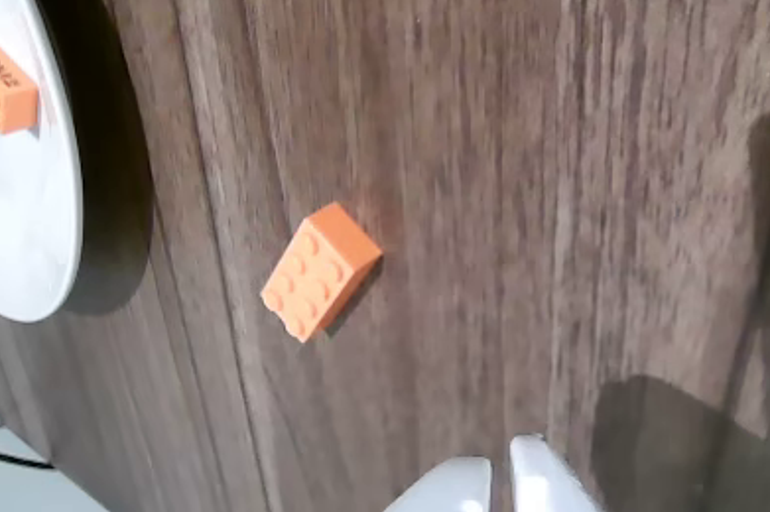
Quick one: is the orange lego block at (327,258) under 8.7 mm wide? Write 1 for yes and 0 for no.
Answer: 0
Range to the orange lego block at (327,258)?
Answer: 158 mm
